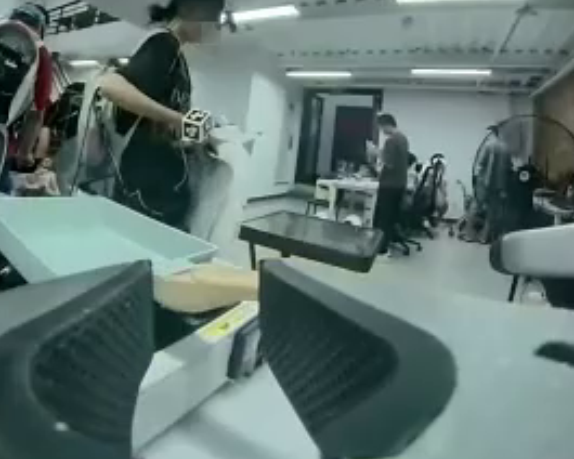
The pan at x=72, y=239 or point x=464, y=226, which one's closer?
pan at x=72, y=239
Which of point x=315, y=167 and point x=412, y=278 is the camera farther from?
point x=315, y=167
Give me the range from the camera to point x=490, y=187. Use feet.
15.1
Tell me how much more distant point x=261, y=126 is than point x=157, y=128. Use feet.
12.3
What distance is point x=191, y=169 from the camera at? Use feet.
3.4
